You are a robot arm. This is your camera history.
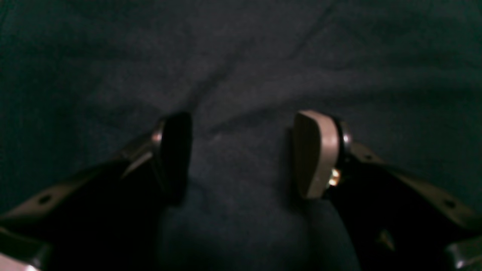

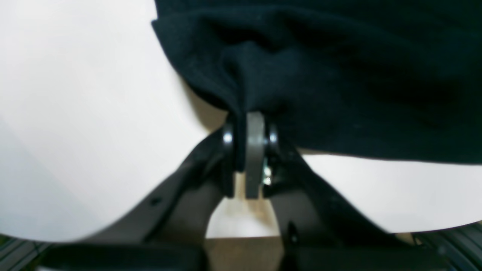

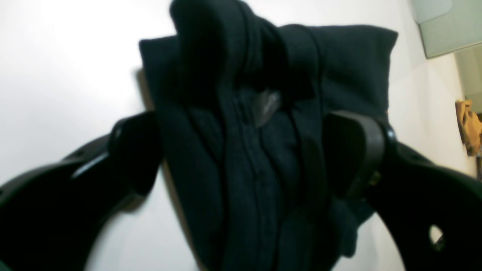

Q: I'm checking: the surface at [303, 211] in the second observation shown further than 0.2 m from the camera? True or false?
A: false
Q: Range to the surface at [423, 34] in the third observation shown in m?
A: 0.542
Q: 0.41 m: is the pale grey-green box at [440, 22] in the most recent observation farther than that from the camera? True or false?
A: true
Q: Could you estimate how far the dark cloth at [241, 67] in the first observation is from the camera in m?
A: 0.131
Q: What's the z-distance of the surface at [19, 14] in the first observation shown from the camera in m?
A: 0.121
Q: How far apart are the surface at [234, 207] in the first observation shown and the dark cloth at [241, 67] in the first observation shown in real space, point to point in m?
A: 0.087
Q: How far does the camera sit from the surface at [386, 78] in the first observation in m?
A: 0.136
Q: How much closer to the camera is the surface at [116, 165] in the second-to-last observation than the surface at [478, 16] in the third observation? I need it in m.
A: 0.307
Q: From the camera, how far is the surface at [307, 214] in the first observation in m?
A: 0.126
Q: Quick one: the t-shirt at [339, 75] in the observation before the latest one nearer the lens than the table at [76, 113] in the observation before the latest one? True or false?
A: true
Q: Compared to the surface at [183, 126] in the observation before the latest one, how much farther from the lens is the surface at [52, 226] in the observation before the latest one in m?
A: 0.033
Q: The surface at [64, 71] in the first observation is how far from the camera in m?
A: 0.123
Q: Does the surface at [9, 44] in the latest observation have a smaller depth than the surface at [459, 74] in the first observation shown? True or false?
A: true
